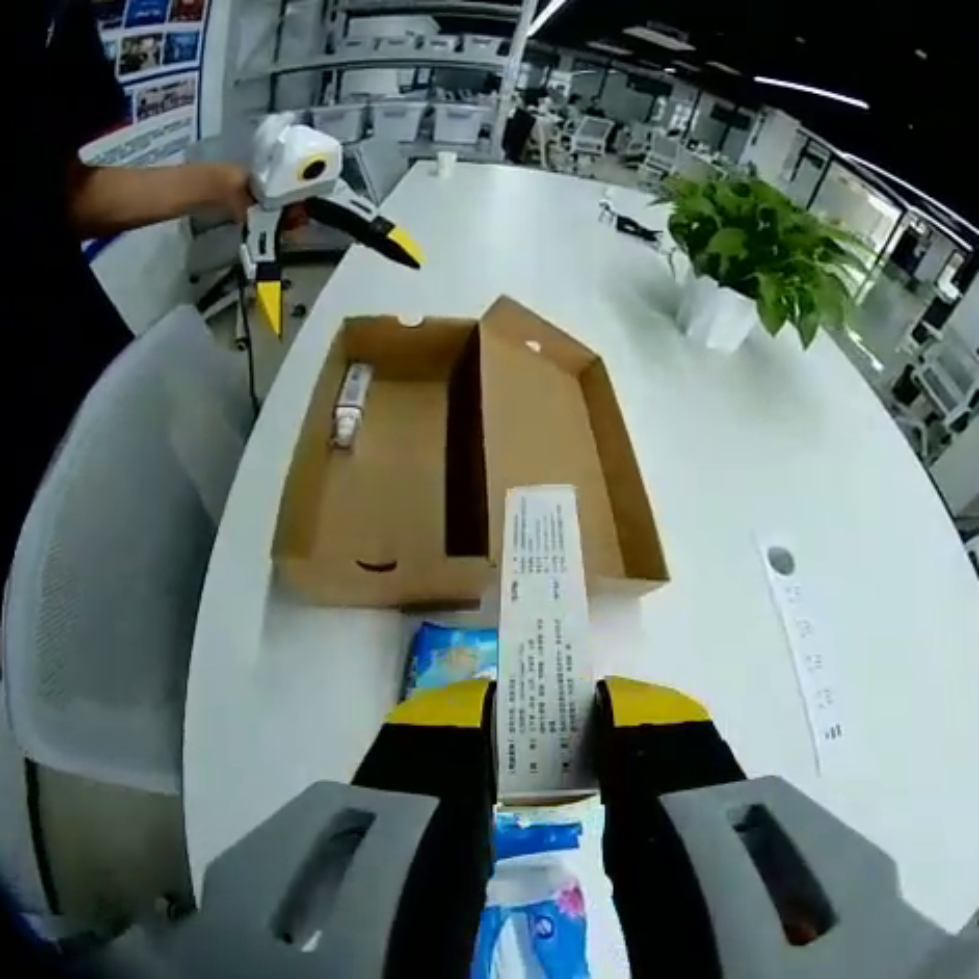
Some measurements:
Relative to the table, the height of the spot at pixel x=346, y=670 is 0 centimeters.
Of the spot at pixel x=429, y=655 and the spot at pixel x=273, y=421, the spot at pixel x=273, y=421 is lower.
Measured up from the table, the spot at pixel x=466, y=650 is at 4 centimeters.
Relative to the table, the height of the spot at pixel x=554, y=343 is 6 centimeters.
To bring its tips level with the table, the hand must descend 22 centimeters.
